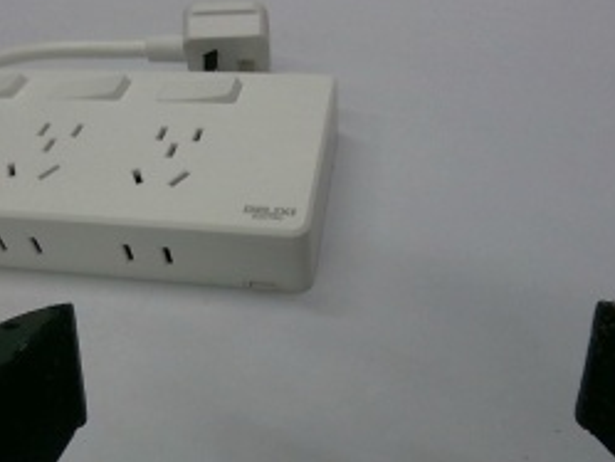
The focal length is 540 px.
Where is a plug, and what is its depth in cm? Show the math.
Location: (225, 25)
Endpoints: (186, 37), (267, 37)
Apparent size = 267 - 186 = 81 px
Physical size: about 3.3 cm
Distance = focal length * physical size / apparent size = 540 * 3.3 / 81 = 22.0 cm
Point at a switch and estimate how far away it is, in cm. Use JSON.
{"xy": [218, 87], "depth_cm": 19.4}
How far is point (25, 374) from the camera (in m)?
0.076
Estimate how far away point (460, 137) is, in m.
0.210
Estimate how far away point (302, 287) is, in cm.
16.3
